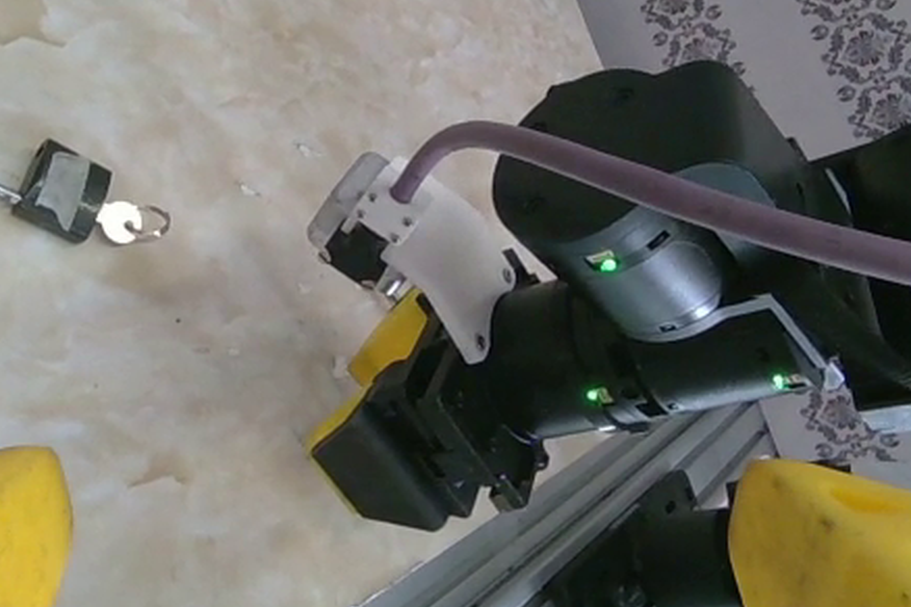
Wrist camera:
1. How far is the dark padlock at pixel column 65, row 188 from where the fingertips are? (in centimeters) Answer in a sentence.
Distance from the claw tips to the dark padlock at pixel column 65, row 188 is estimated at 25.2 centimetres.
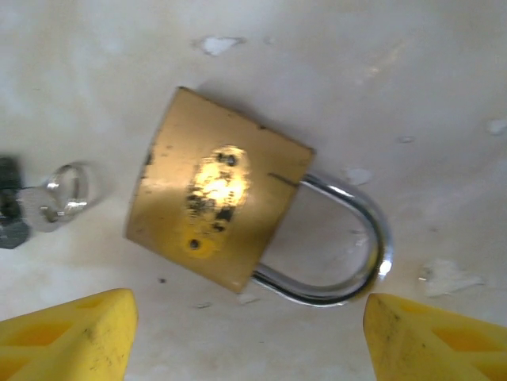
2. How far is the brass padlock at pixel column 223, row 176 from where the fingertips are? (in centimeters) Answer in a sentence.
Distance from the claw tips to the brass padlock at pixel column 223, row 176 is estimated at 4.1 centimetres.
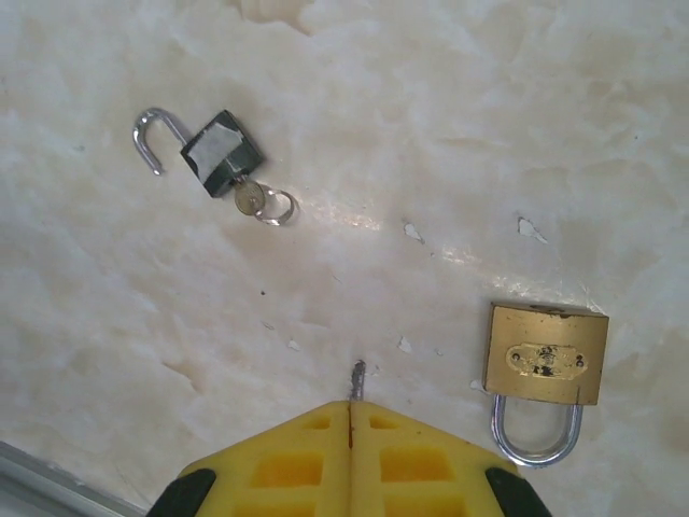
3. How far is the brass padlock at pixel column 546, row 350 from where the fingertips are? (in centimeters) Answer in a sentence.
Distance from the claw tips to the brass padlock at pixel column 546, row 350 is estimated at 12.1 centimetres.
